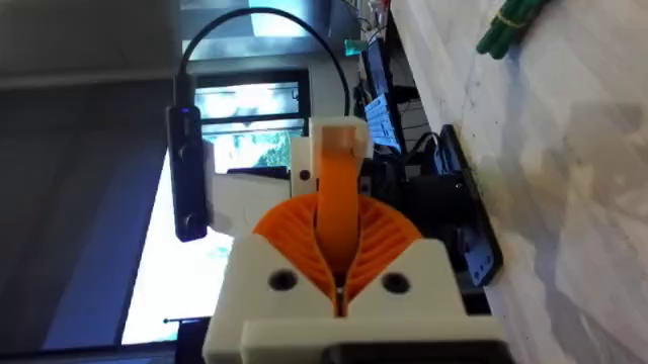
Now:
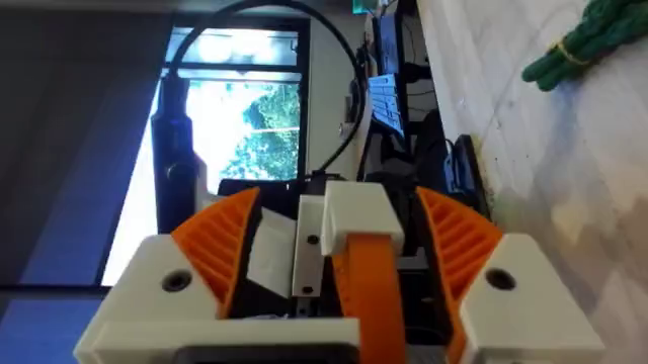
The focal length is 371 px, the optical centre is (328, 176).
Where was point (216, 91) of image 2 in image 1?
[224, 147]
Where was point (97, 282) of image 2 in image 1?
[118, 342]
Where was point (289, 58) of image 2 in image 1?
[291, 106]
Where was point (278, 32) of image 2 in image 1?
[279, 84]
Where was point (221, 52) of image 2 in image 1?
[226, 107]
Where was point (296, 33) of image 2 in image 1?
[296, 83]
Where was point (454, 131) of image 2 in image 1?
[438, 125]
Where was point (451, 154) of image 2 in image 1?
[438, 145]
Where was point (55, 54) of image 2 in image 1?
[73, 125]
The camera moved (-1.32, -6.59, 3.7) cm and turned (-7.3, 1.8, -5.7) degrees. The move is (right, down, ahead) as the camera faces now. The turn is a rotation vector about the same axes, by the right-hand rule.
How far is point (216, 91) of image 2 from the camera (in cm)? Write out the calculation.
Match in image 1: (224, 147)
Lens distortion: small
With the camera's turn undone = (224, 147) rotated by (7.3, -1.8, 5.7) degrees = (215, 87)
Shift in y = 87 − 91 = -4 px, too small to triangulate
Depth by eye ≈ 300.3 cm
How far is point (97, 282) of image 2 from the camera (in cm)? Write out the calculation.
Match in image 1: (118, 342)
Lens distortion: small
With the camera's turn undone = (118, 342) rotated by (7.3, -1.8, 5.7) degrees = (99, 269)
Shift in y = 269 − 282 = -13 px
Pixels from centre = 269 − 176 = 93 px
Depth = (focal length × move down − pixels from centre × move ahead) ÷ shift = (371 × (-6.59) − 93 × 3.7) ÷ (-13) = (-2444.89 − 344.1) ÷ (-13) = -2788.99 ÷ (-13) = 214.5 cm
